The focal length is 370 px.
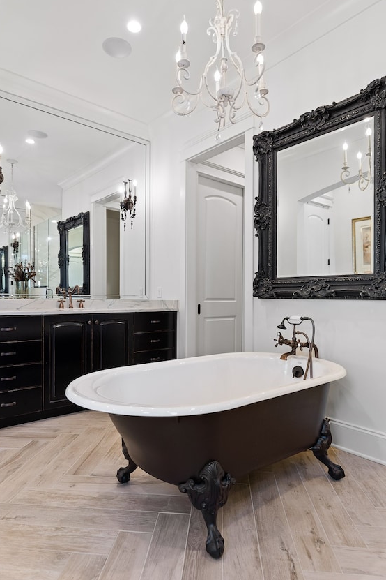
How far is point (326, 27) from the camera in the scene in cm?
251

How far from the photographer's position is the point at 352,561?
1327 millimetres

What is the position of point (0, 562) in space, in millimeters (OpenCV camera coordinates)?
(-705, 998, 1300)

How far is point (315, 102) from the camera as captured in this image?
258 centimetres

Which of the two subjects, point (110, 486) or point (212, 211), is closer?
point (110, 486)

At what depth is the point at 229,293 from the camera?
4.01 meters

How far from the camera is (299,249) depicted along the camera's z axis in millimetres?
2654

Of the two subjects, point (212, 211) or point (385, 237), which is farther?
point (212, 211)

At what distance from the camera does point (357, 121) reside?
7.59 ft

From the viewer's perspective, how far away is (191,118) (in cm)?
361

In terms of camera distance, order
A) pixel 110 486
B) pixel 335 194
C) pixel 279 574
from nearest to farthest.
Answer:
pixel 279 574
pixel 110 486
pixel 335 194

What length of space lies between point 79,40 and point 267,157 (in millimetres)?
1631

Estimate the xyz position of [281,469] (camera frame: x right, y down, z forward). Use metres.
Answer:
(0.50, 1.03, 2.06)

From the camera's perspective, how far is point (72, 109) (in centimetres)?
350

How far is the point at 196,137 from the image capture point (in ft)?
11.5

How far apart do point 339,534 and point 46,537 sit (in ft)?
3.96

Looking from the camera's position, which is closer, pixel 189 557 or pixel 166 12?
pixel 189 557

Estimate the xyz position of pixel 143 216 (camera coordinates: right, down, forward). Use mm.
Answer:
(-538, -798, 4027)

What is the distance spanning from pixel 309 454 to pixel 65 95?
11.8 feet

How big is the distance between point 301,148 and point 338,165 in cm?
34

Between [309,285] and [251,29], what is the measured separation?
189 cm

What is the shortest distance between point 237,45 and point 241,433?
279 cm

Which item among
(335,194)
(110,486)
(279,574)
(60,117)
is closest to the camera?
(279,574)
